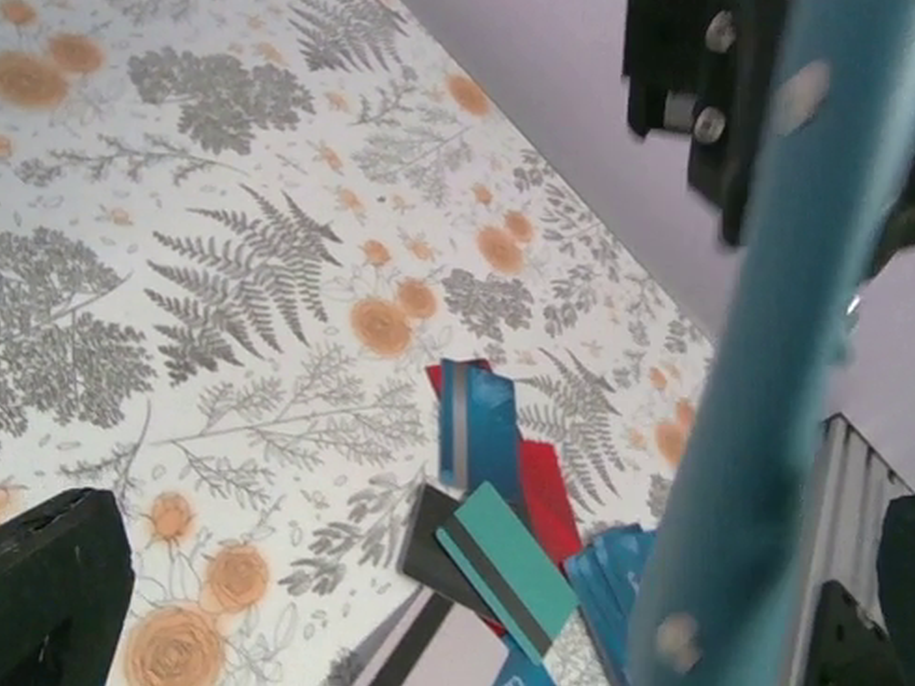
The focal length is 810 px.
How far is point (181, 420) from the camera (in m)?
0.378
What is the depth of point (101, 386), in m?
0.364
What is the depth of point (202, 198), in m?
0.464
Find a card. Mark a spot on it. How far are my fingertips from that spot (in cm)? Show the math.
Where the fingertips would meet: at (505, 535), depth ~ 9.5 cm
Card: at (489, 543), depth ~ 43.9 cm
Forward = object depth - fingertip depth = 43.9 - 9.5 = 34.4 cm
Right of the fingertips ~ -0.2 cm
Down from the fingertips ~ 12.9 cm
Distance = sqrt(forward**2 + right**2 + down**2) = sqrt(34.4**2 + (-0.2)**2 + 12.9**2) = 36.7 cm
